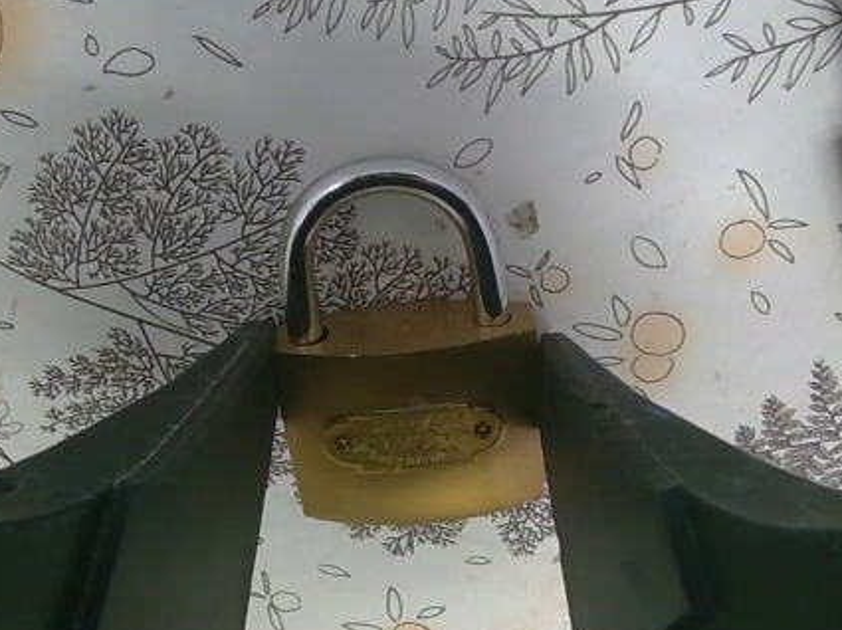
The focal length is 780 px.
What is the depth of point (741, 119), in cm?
13.5
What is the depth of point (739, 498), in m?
0.072
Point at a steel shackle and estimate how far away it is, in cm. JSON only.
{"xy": [405, 177], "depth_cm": 13.2}
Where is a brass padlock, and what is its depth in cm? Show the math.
Position in the image: (405, 397)
Edge pixels: (277, 345), (536, 336)
Span in pixels = √((536 − 277)² + (345 − 336)²) = 259 px
Physical span ≈ 4.6 cm
Distance from the camera = focal length × physical span / span in pixels = 780 × 4.6 / 259 = 13.9 cm
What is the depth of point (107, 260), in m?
0.143
